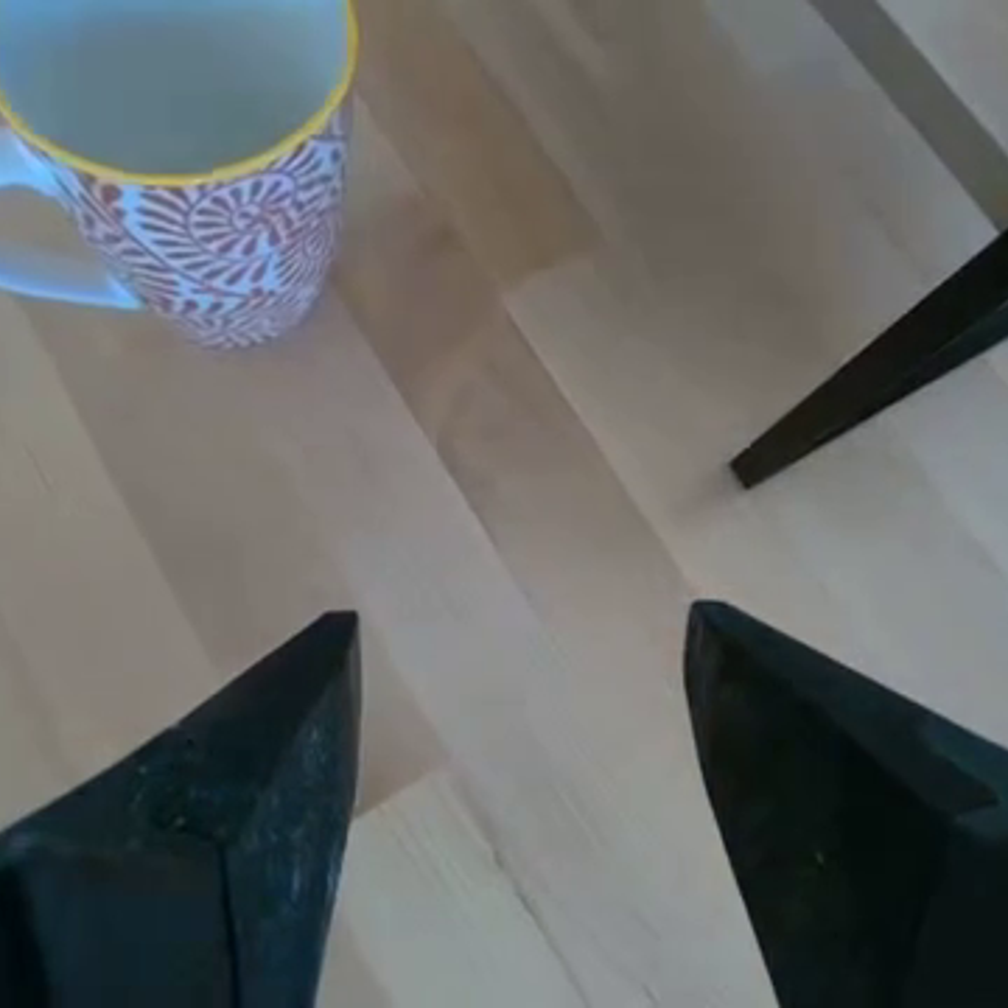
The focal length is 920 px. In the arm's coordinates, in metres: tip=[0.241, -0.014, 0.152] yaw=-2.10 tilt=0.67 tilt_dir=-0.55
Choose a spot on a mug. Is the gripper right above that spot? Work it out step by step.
Mug: at (197, 211)
Where the gripper would land: (457, 746)
Error right in the picture ≈ -0.062 m
Error up in the picture ≈ 0.110 m
Picture right, in the arm's axes = (cos(yaw), sin(yaw)) = (cos(-2.10), sin(-2.10)) = (-0.505, -0.863)
Picture up, in the arm's axes = (-sin(yaw), cos(yaw)) = (0.863, -0.505)
Move = error right × picture right + error up × picture up = -0.062 × (-0.505, -0.863) + 0.110 × (0.863, -0.505) = (0.126, -0.002) m
Goal = tip + move = (0.241, -0.014) + (0.126, -0.002) = (0.367, -0.016) m
Length of the move = √(0.126² + (-0.002)²) = 0.126 m
Lined up (within 0.02 m)? 0.126 ≥ 0.02, so no
